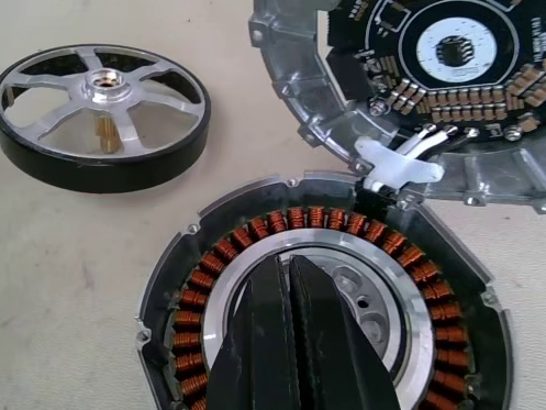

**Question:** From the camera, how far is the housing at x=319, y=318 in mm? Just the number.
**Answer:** 72

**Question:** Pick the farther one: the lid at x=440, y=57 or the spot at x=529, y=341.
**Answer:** spot at x=529, y=341

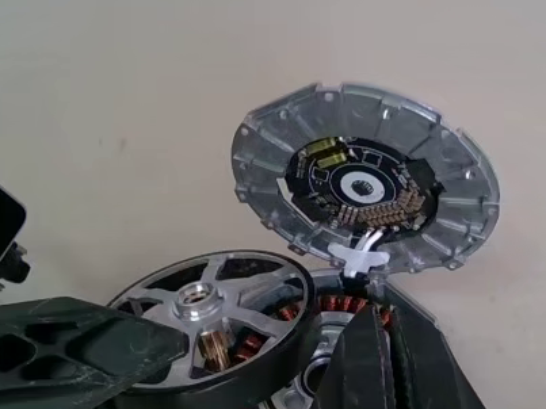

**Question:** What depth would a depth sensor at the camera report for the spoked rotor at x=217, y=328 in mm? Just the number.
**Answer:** 161

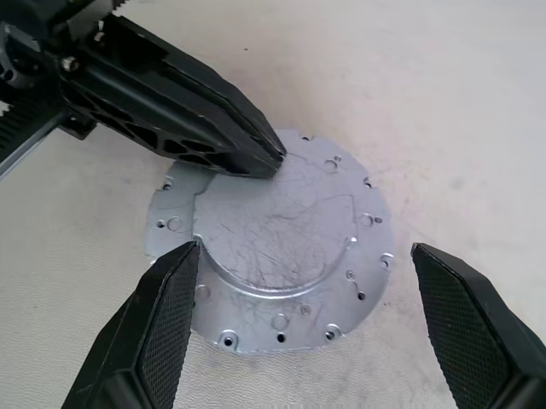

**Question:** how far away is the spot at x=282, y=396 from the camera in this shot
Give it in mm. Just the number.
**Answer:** 133

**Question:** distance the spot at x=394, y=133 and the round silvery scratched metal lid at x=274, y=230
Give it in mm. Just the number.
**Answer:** 128

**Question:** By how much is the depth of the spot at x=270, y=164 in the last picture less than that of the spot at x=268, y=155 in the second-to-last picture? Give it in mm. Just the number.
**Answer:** 48

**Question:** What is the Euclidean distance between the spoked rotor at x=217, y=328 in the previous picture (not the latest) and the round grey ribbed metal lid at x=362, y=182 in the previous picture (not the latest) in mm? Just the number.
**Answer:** 63

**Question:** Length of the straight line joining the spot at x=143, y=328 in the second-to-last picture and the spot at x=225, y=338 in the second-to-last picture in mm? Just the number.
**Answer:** 46

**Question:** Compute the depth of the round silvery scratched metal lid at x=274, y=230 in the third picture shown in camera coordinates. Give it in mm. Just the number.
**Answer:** 118

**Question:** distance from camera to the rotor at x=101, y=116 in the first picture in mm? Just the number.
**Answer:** 155

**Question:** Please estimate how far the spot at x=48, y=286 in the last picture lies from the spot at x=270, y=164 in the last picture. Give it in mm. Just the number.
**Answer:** 109

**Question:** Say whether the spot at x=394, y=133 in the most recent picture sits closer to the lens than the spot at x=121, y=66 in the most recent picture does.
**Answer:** No.

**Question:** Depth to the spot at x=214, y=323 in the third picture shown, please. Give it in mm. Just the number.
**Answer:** 108

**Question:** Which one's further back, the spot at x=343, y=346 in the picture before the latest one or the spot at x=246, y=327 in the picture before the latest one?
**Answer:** spot at x=246, y=327 in the picture before the latest one

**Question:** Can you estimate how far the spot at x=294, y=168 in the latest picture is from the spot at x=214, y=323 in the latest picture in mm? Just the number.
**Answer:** 64

